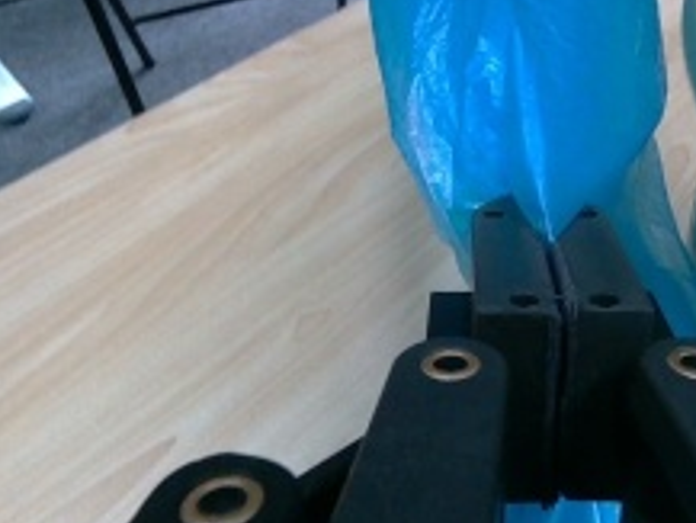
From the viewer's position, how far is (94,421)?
0.32m

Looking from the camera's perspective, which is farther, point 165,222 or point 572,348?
point 165,222

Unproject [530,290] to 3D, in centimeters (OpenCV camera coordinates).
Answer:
(2.2, 0.4, 8.3)

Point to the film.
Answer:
[521, 40]

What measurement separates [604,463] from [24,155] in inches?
58.20

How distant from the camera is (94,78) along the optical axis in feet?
5.04

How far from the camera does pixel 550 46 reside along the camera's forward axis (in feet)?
0.40

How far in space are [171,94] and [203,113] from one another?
1.08m

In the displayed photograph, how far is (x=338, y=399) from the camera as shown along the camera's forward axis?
0.30 m

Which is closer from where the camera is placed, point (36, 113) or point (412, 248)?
point (412, 248)

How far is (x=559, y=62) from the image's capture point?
0.12m

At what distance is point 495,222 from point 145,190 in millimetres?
324

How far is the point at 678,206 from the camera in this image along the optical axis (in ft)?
1.11

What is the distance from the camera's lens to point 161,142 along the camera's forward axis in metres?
0.42

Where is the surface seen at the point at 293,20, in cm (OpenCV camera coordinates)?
(-11.5, -53.2, 156.0)

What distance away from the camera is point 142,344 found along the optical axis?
336 mm

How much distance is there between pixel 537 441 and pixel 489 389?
18 mm
